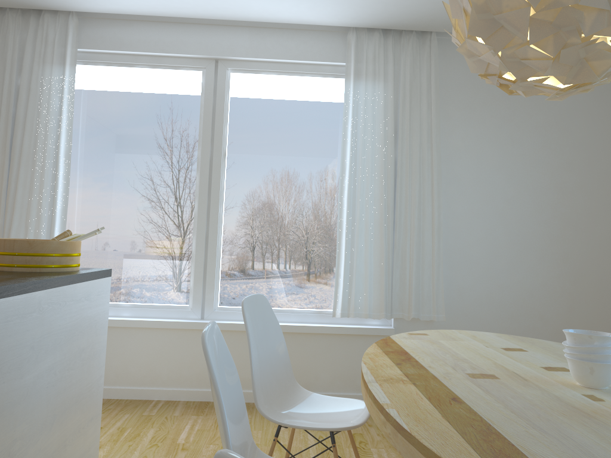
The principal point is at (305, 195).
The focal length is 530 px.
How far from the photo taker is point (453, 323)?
3792 millimetres

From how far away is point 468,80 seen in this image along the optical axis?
156 inches

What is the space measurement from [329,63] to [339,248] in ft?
4.52

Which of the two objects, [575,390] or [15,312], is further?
[15,312]

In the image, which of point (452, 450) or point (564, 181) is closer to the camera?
point (452, 450)

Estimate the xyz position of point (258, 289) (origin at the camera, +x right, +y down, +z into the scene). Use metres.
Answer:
(-0.34, 0.68, 3.84)

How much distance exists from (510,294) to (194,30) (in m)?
3.02

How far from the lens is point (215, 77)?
3.99 meters

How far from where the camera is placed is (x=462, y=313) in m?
3.80

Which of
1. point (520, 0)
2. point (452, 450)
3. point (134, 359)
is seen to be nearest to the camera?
point (452, 450)

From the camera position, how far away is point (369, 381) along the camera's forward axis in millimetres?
1538

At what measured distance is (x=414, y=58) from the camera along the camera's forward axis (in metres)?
3.89

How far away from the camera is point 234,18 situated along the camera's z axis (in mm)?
3780

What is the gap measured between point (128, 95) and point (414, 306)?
258cm

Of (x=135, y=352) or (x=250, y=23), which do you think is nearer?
(x=135, y=352)

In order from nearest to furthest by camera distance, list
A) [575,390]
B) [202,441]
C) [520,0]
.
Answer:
[520,0], [575,390], [202,441]

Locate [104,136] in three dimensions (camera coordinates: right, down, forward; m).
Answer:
(-1.48, -0.43, 3.89)

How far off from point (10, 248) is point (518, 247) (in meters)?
3.25

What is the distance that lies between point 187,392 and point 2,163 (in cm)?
205

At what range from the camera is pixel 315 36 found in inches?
155

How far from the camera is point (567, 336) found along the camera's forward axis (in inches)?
63.3

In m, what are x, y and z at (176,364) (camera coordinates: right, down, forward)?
(-0.90, 1.18, 3.68)

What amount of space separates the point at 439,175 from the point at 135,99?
2307 millimetres
